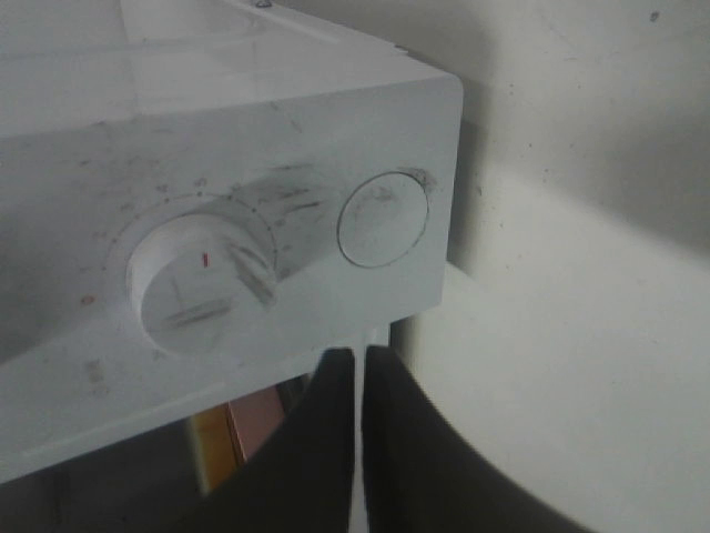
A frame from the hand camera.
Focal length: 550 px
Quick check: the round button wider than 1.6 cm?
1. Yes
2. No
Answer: 1
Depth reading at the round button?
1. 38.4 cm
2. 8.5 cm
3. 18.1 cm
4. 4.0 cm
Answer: 3
